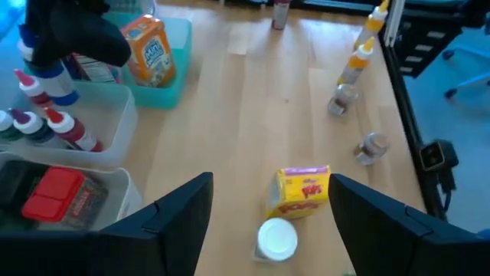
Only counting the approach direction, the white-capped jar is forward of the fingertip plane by 126 millimeters.
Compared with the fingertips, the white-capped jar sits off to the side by 23 millimeters right.
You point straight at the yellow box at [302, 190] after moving 52 millimeters right and 96 millimeters down.
